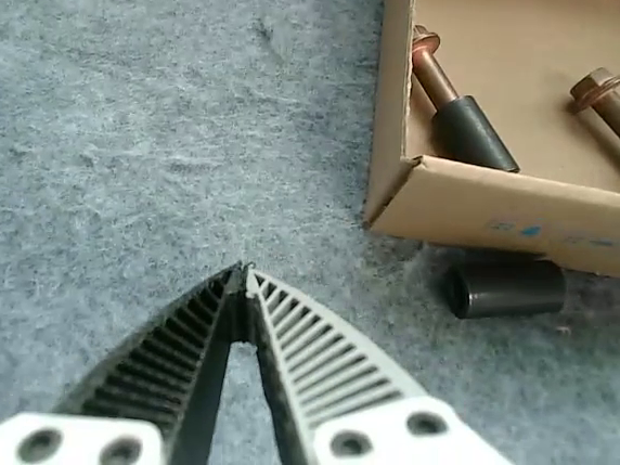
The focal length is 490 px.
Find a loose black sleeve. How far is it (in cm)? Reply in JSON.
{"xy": [506, 286], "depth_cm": 16.1}
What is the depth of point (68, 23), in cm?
21.3
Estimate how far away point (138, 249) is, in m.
0.175
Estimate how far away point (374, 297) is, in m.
0.171
